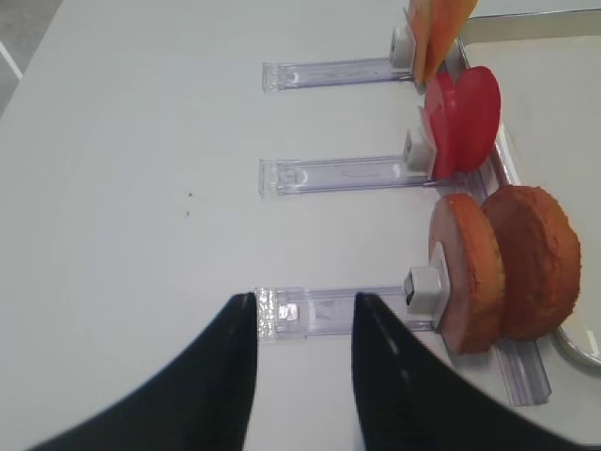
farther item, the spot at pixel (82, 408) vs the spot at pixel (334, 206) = spot at pixel (334, 206)
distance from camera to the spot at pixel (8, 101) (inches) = 20
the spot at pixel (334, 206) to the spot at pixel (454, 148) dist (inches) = 4
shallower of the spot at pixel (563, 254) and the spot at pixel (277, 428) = spot at pixel (563, 254)
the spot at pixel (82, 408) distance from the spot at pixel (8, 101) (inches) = 14
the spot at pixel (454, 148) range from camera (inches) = 13
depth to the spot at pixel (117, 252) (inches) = 15
